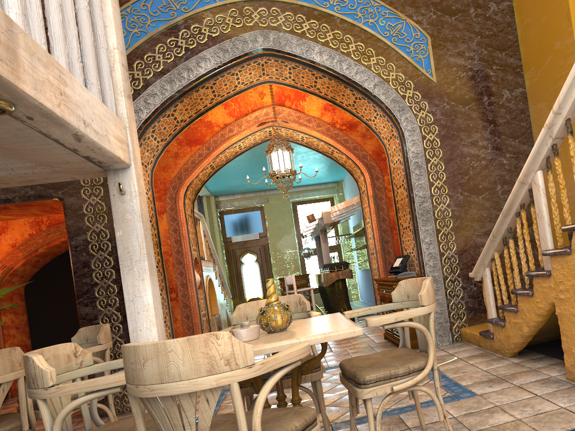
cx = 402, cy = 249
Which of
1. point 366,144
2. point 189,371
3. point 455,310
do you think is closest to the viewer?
point 189,371

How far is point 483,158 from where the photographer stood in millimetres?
7124

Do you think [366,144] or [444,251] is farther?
[366,144]

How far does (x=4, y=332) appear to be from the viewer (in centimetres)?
833

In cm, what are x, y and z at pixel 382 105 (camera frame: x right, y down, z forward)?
(-33, -206, 680)

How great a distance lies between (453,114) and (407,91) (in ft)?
2.48

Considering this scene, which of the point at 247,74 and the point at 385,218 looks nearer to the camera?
the point at 247,74

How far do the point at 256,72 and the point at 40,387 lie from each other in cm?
577

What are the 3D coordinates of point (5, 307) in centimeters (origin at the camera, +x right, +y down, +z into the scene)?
(-701, 103, 847)

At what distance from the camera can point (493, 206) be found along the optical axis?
7.12 meters

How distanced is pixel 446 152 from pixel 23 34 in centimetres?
522

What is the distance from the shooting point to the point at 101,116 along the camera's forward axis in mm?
3490

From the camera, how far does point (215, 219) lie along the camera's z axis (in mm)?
16249

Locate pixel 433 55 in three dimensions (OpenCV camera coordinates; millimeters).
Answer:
(397, -2845, 7013)

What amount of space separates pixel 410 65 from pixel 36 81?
5.15 meters

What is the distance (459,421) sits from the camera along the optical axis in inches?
146

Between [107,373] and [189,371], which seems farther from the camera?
[107,373]

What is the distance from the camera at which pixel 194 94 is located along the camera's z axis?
6476 mm

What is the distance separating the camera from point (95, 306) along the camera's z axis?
583 cm

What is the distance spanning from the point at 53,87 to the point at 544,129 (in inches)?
136

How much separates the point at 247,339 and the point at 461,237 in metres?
4.62

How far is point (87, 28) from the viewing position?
3.59 metres

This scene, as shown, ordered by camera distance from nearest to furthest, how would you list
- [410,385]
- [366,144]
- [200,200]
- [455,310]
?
1. [410,385]
2. [455,310]
3. [366,144]
4. [200,200]
